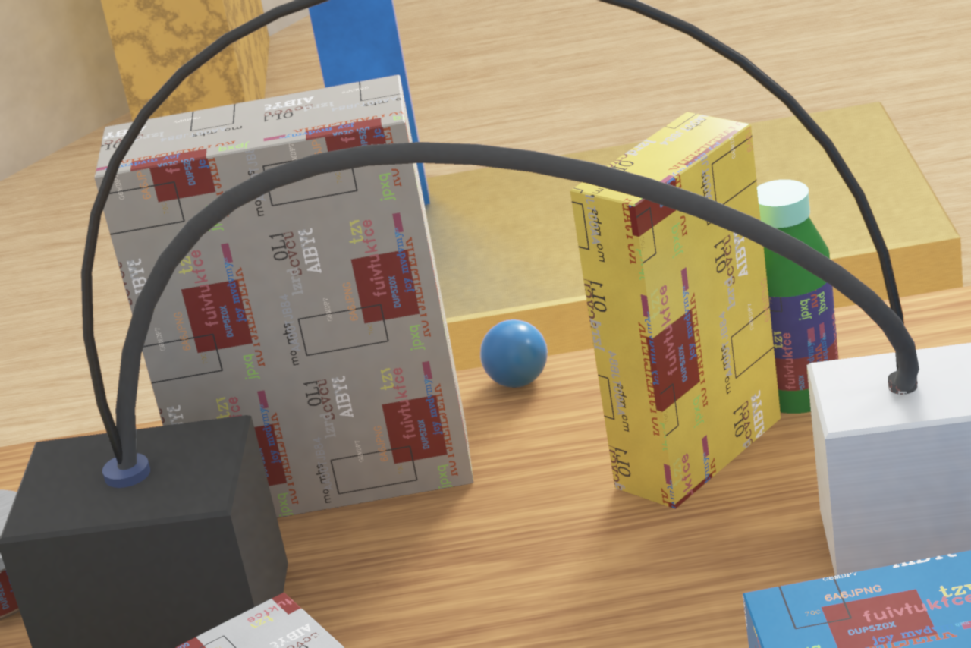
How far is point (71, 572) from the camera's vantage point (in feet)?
3.186

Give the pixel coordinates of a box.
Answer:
[678, 312]

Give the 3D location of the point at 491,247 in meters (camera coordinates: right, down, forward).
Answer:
(0.007, -0.093, 2.497)

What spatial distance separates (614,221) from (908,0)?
286.4 centimetres

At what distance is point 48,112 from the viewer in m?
3.693

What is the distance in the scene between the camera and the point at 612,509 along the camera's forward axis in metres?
1.074

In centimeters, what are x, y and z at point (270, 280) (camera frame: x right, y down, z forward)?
(-11.0, -2.2, 104.6)

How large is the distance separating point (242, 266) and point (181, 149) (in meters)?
0.067

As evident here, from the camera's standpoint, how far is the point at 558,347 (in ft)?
7.820

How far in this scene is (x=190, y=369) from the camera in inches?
42.01

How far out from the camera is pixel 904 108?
3.324 metres

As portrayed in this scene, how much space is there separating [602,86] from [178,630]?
2687 mm

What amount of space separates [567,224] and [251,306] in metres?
1.487

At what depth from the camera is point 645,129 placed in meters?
3.409

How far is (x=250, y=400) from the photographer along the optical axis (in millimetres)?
1079

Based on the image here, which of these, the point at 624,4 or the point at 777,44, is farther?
the point at 777,44

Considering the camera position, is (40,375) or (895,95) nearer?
(40,375)

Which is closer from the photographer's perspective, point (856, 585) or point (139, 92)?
point (856, 585)
